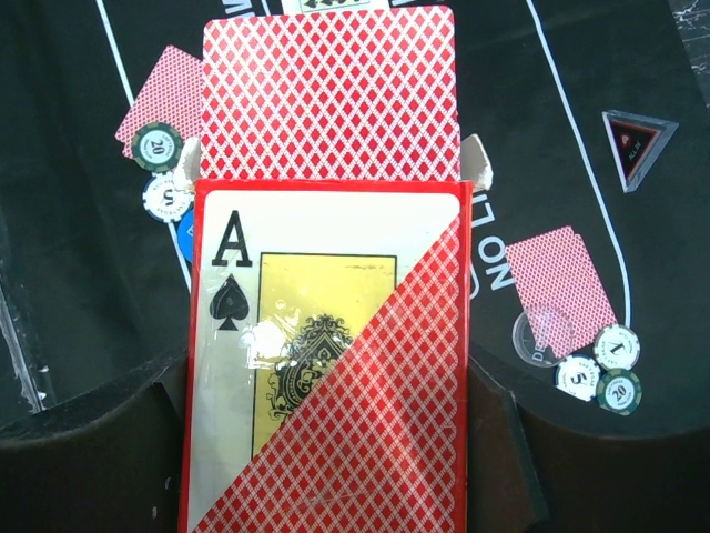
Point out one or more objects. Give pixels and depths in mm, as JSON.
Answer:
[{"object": "deck", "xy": [326, 94], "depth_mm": 115}, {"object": "red card box", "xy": [328, 366], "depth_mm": 105}]

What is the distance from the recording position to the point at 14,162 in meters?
0.36

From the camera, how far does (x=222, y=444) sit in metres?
0.10

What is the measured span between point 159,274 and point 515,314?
0.29m

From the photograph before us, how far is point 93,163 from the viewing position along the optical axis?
366 mm

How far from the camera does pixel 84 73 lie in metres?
0.37

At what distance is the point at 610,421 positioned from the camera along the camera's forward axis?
7.5 cm

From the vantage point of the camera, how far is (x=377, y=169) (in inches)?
4.39

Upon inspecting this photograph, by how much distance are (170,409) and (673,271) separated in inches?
17.61

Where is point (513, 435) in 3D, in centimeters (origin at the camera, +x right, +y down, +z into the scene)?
(2.5, 2.7, 7.8)

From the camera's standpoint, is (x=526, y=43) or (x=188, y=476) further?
(x=526, y=43)

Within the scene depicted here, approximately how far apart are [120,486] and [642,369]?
1.437 feet

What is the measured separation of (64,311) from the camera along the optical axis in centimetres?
35.6

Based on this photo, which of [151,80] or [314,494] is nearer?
[314,494]

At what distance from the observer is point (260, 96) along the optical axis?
0.380 feet

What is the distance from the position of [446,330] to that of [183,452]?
0.06 metres

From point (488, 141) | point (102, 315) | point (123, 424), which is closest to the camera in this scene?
point (123, 424)

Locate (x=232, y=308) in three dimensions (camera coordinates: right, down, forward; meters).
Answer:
(-0.028, 0.009, 0.108)
